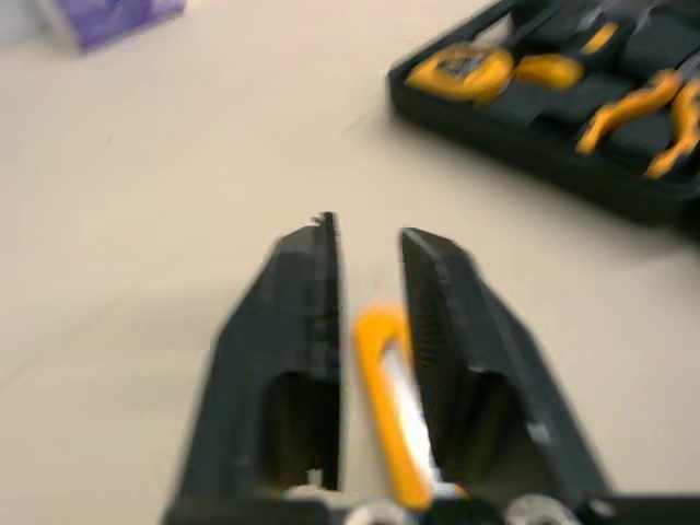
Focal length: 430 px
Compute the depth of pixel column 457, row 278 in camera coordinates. Approx. 7.1 centimetres.
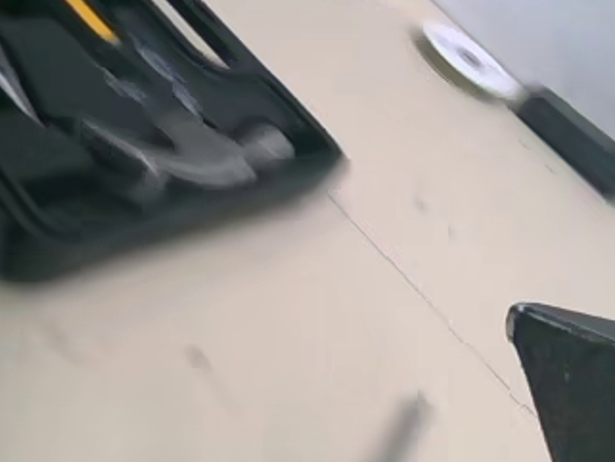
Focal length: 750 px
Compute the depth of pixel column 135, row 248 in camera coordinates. Approx. 26.2 centimetres.
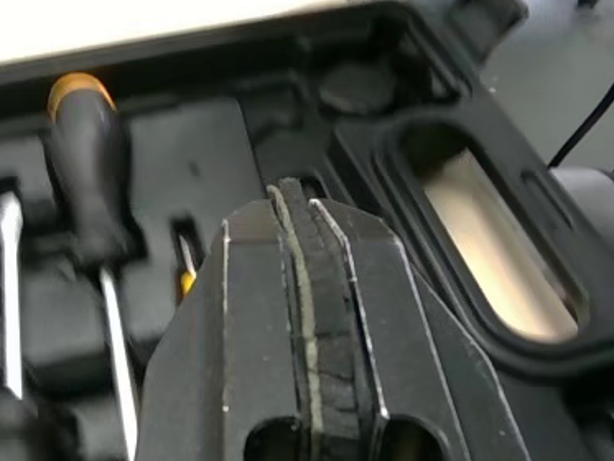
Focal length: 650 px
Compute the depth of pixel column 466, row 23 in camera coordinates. Approx. 25.5 centimetres.
